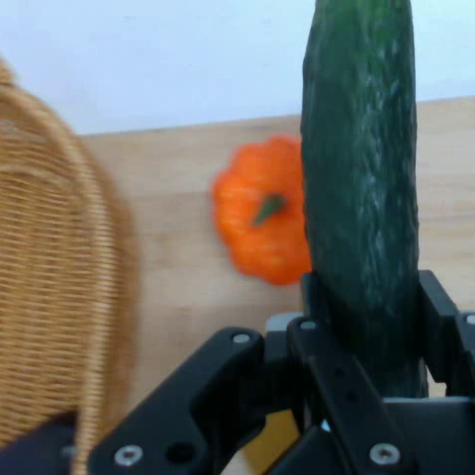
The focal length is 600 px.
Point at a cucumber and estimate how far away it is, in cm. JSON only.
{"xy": [357, 128], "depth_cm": 15.7}
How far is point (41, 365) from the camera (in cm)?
38.4
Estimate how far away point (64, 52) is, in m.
0.433
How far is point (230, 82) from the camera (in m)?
0.401
